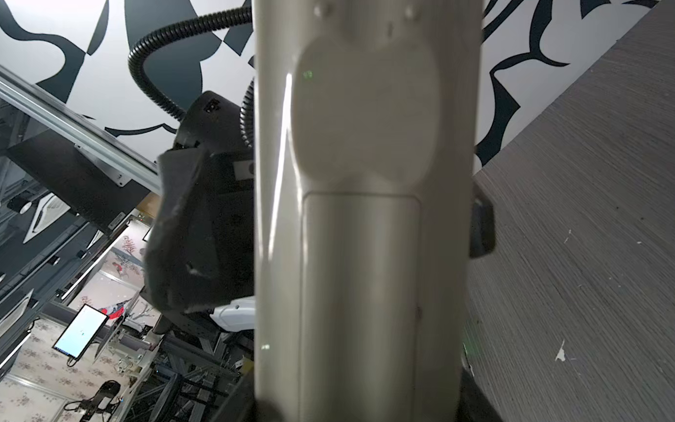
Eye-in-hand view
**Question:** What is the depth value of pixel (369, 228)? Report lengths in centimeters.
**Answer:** 6.5 centimeters

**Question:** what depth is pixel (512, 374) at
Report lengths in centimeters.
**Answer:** 35.1 centimeters

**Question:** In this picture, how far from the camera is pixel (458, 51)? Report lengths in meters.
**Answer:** 0.061 meters

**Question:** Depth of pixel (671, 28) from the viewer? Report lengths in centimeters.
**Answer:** 39.1 centimeters

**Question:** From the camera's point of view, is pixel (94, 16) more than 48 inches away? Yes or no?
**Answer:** no

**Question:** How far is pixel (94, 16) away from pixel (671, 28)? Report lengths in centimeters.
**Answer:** 82.6 centimeters

